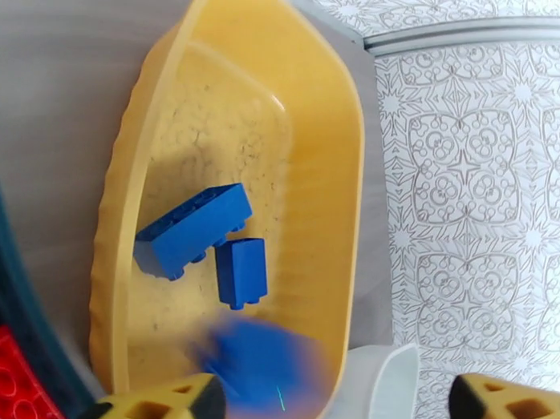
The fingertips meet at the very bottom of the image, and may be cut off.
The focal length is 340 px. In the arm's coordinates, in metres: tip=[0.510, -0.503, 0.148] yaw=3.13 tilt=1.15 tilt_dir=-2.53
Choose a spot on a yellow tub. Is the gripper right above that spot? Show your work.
Yellow tub: pixel (348, 160)
Where the gripper would land: (129, 339)
Offset right in the image ≈ 0.129 m
Offset up in the image ≈ 0.114 m
Image right, in the arm's axes = (cos(yaw), sin(yaw)) = (cos(3.13), sin(3.13)) = (-1.000, 0.012)
Image up, in the arm's axes = (-sin(yaw), cos(yaw)) = (-0.012, -1.000)
Move = offset right × image right + offset up × image up = 0.129 × (-1.000, 0.012) + 0.114 × (-0.012, -1.000) = (-0.130, -0.112) m
New position = tip + move = (0.510, -0.503) + (-0.130, -0.112) = (0.380, -0.615) m
Distance to move = √((-0.130)² + (-0.112)²) = 0.172 m
Lined up (within 0.02 m)? 0.172 ≥ 0.02, so no
